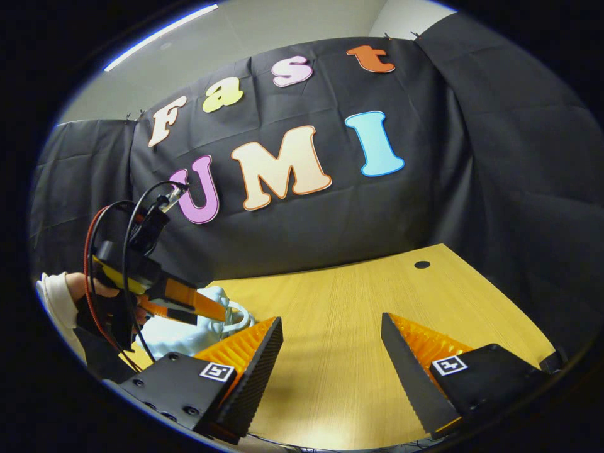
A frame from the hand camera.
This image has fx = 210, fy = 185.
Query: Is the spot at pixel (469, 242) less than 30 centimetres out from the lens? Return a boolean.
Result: false
